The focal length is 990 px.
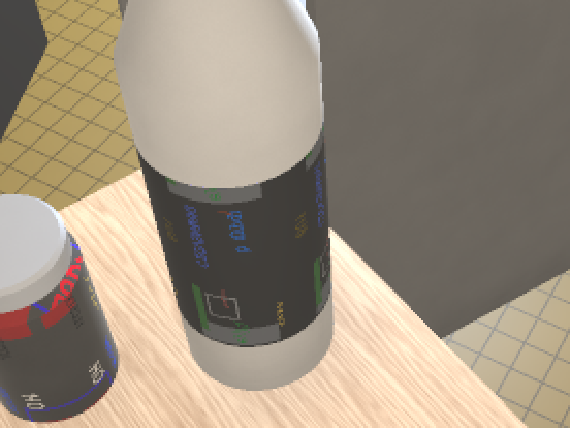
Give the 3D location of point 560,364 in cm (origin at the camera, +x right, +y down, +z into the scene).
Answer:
(23.9, 13.1, 83.8)

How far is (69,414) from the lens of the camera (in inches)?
19.02

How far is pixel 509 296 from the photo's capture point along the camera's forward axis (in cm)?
87.6

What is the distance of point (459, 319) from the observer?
2.810 ft

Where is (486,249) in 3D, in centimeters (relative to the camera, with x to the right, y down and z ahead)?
(16.4, 2.8, 79.6)

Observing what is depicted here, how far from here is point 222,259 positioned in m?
0.414

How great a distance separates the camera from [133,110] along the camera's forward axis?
37.2 centimetres

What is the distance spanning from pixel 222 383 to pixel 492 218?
0.341 metres

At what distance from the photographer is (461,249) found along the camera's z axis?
77.5 cm

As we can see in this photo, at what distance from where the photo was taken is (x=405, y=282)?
766 mm

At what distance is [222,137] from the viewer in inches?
14.17
